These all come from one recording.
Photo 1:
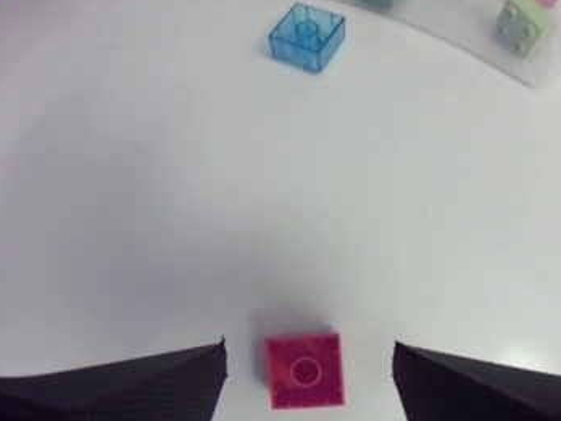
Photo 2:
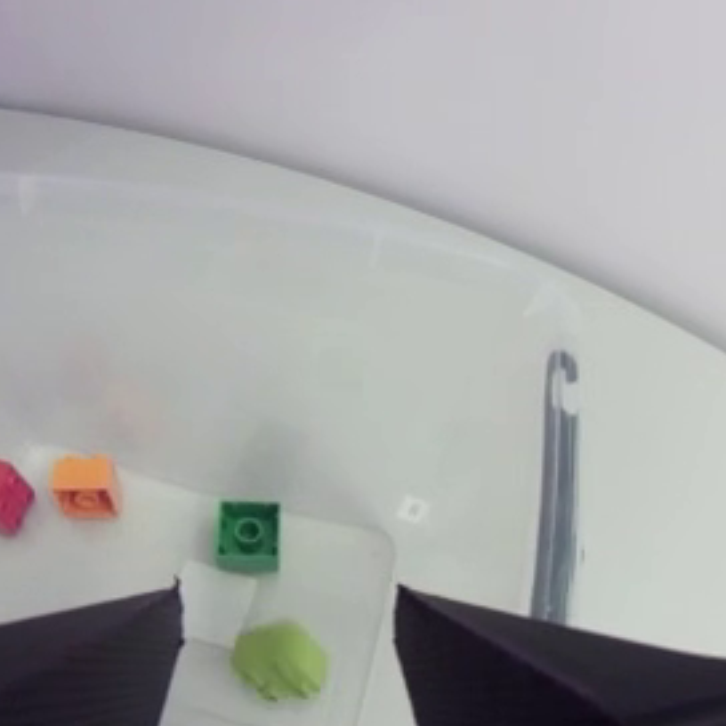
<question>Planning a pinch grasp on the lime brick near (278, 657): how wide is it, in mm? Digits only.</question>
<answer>46</answer>
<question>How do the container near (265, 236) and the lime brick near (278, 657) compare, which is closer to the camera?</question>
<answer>container</answer>
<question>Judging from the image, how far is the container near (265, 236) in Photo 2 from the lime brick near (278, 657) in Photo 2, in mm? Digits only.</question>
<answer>177</answer>
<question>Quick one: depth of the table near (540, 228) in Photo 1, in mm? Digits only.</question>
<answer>173</answer>
